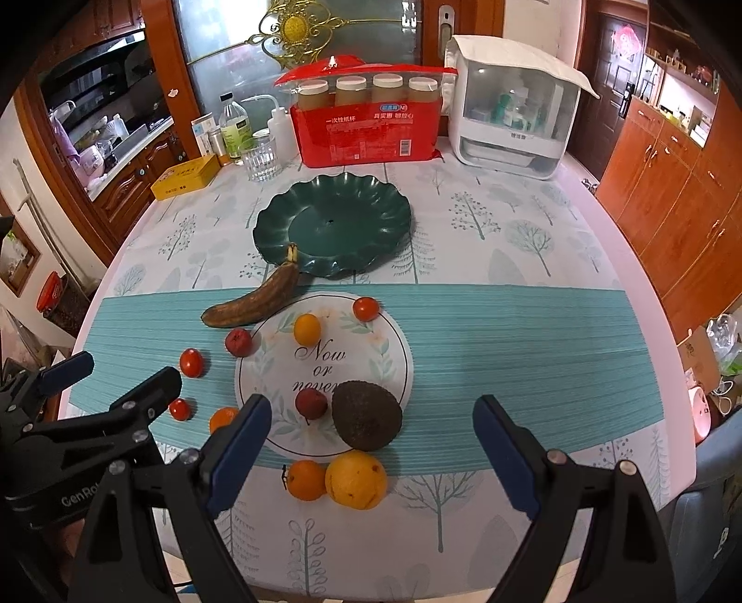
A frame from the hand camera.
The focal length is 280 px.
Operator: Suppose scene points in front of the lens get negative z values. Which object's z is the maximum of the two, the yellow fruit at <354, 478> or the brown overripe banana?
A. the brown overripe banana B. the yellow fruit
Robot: B
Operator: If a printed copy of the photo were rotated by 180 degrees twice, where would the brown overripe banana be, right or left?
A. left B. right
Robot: A
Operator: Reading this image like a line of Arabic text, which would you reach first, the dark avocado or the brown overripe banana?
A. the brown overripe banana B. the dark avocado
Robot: B
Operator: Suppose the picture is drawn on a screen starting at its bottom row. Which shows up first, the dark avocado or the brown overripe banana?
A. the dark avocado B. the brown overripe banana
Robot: A
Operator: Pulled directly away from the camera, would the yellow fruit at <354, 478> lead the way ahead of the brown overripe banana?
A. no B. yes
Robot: A
